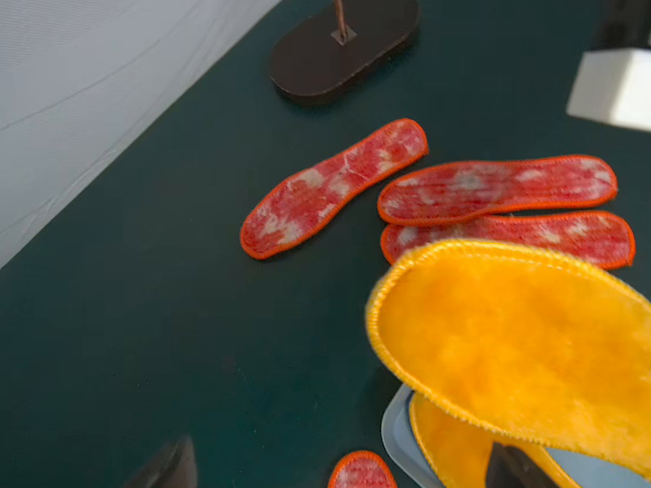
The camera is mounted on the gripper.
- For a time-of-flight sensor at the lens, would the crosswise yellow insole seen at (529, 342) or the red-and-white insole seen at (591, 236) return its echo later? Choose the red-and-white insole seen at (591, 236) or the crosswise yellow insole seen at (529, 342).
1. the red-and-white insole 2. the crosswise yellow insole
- 1
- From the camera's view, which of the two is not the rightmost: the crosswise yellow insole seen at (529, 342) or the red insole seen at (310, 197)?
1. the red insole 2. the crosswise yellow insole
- 1
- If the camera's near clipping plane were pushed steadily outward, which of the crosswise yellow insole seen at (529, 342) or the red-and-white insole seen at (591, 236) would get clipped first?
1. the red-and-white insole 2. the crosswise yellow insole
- 2
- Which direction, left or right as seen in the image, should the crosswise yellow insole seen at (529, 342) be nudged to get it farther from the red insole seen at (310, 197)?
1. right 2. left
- 1
